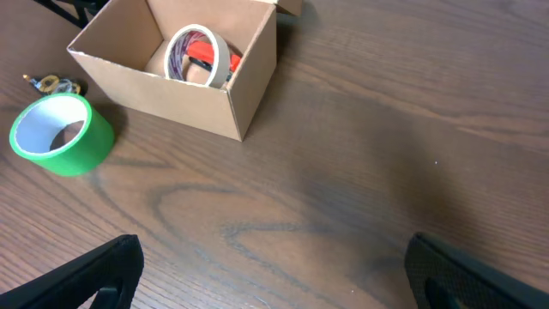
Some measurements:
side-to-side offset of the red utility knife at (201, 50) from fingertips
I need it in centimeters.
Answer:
About 9.9 cm to the left, I think.
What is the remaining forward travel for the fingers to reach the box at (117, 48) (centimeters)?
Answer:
Close to 30.4 cm.
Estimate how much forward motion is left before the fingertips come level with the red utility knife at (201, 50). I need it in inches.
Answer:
13.0 in from the fingertips.
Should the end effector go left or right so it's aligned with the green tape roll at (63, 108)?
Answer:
Left, I think.
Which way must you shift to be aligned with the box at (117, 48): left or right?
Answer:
Left.
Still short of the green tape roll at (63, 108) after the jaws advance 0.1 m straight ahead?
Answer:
Yes
